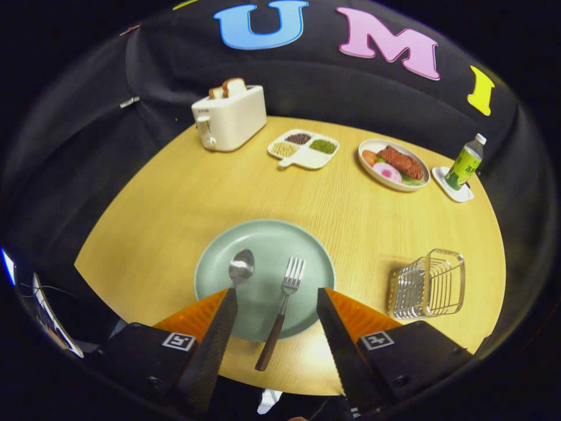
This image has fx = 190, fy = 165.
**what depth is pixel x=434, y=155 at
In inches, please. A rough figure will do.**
21

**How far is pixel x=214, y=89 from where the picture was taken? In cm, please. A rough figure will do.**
41

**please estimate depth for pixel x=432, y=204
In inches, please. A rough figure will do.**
14

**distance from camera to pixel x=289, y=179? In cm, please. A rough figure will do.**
42

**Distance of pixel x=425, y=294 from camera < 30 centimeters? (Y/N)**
Y

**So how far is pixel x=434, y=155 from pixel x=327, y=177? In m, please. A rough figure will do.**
0.51

